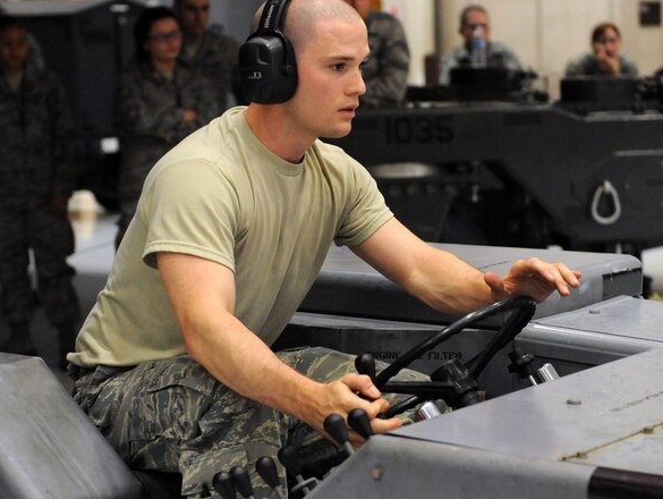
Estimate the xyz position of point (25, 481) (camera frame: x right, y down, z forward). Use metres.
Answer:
(-0.55, 0.41, 2.69)

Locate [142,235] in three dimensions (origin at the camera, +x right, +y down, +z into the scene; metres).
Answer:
(-0.37, -0.03, 2.91)

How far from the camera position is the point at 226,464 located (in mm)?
2719

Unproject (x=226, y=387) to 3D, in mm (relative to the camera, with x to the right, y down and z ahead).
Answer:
(-196, 256, 2787)

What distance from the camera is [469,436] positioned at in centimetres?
219

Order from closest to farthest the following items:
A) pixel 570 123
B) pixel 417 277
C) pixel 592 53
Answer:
pixel 417 277 → pixel 570 123 → pixel 592 53

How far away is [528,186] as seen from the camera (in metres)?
6.69

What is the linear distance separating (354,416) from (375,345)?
3.40ft

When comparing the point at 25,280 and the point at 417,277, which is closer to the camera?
the point at 417,277

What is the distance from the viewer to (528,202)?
696cm

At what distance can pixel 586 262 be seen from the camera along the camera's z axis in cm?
343

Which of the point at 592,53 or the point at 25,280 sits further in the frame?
the point at 592,53

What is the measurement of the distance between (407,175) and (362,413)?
14.4 ft

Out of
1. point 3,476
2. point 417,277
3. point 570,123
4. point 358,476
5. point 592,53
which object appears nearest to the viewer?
point 358,476

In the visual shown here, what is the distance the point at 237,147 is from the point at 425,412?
703 millimetres

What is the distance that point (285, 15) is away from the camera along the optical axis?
2887mm

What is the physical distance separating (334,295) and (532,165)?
3.32 meters

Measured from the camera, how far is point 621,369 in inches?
102

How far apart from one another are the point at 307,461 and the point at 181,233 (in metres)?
0.55

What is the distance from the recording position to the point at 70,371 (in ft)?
10.3

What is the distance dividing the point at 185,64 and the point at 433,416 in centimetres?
572

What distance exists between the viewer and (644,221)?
22.0 feet

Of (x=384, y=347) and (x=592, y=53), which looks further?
(x=592, y=53)
